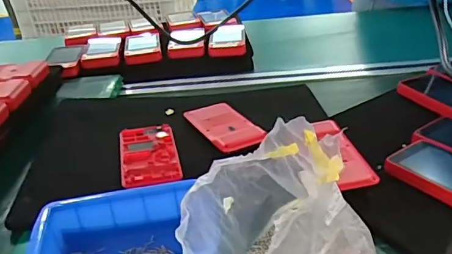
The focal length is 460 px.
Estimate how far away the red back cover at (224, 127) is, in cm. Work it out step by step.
Endpoints: (183, 113), (266, 134)
Physical size ≈ 10.4 cm
Apparent size = √((266 − 183)² + (134 − 113)²) = 86 px
Depth = focal length × physical size ÷ apparent size = 460 × 10.4 ÷ 86 = 55.6 cm
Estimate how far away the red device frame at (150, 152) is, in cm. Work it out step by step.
Endpoints: (120, 163), (178, 155)
Physical size ≈ 6.6 cm
Apparent size = √((178 − 120)² + (163 − 155)²) = 59 px
Depth = focal length × physical size ÷ apparent size = 460 × 6.6 ÷ 59 = 51.5 cm
